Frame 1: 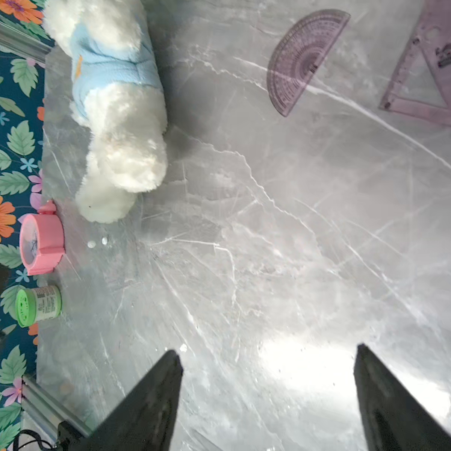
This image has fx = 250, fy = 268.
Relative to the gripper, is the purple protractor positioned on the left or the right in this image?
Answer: right
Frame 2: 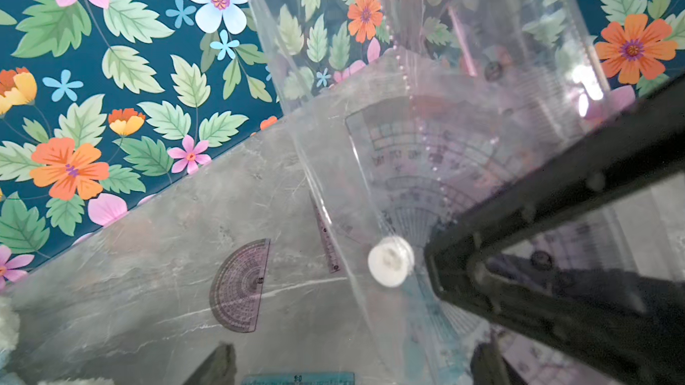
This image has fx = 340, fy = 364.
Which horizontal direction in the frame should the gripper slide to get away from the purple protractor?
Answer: right
